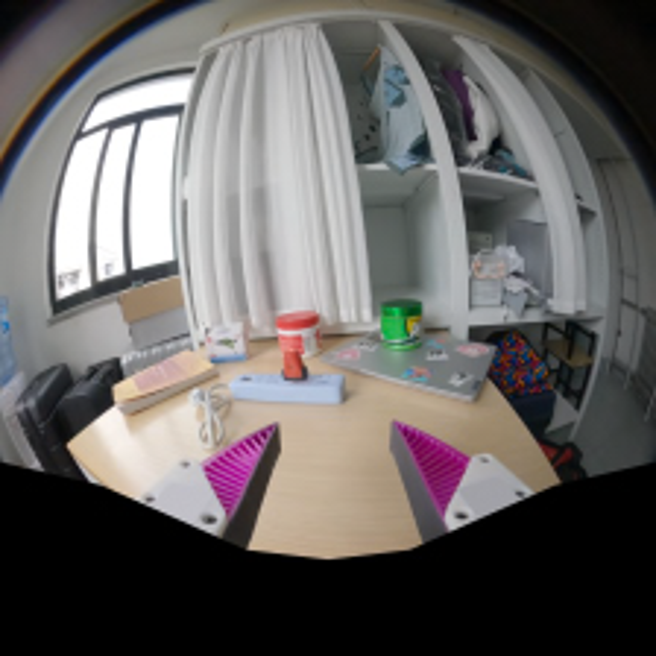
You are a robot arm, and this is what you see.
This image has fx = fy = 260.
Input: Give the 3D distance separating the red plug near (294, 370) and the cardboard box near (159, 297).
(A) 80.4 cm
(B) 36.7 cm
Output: A
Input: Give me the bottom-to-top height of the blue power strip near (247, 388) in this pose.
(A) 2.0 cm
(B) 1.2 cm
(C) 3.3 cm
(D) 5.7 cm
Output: C
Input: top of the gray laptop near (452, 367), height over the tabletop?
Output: 1.9 cm
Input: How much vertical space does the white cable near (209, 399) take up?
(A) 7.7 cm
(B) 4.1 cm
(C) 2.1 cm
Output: B
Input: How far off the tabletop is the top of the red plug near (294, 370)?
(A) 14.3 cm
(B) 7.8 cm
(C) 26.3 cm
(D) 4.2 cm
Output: B
